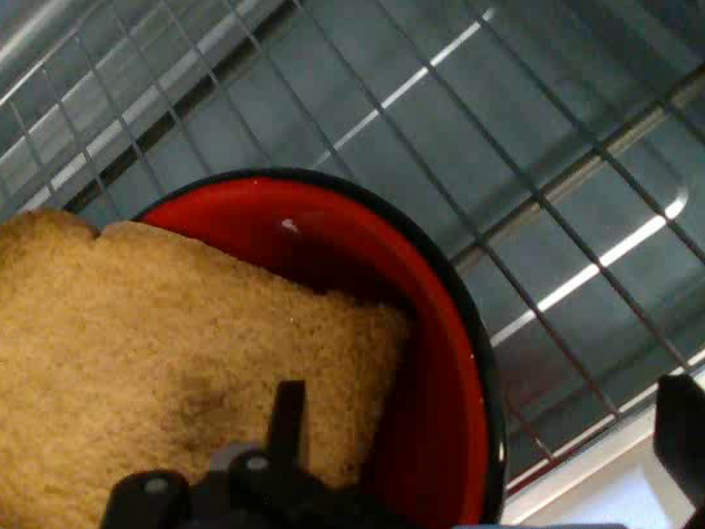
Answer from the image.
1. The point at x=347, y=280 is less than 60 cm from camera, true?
yes
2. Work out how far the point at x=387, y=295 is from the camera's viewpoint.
23 cm
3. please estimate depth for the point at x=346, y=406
23 cm
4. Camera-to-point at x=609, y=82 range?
29 cm
